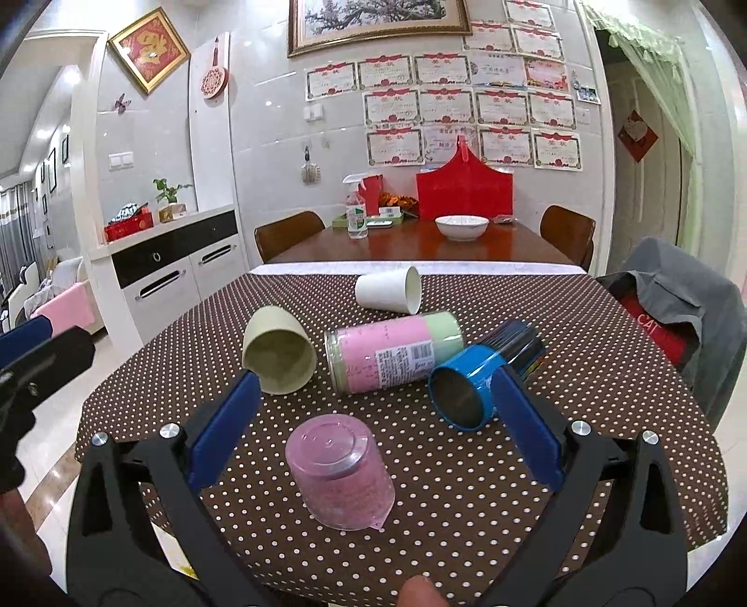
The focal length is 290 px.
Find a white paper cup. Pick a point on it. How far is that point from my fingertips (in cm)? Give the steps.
Where the fingertips would meet: at (377, 368), depth ≈ 12.9 cm
White paper cup: at (390, 289), depth ≈ 41.8 cm
Ahead = object depth - fingertip depth = 41.8 - 12.9 = 28.9 cm
Right of the fingertips ≈ 2.0 cm
Down from the fingertips ≈ -3.6 cm
Straight-line distance = √(ahead² + right² + down²) = √(28.9² + 2.0² + (-3.6)²) = 29.2 cm
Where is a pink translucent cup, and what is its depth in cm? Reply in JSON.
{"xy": [339, 471], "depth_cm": 13.2}
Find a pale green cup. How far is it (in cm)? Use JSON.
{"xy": [278, 353], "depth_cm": 32.3}
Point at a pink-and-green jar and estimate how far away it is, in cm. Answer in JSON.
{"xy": [394, 349], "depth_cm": 26.4}
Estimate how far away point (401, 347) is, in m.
0.266
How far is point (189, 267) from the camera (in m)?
1.234
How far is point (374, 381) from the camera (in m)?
0.263
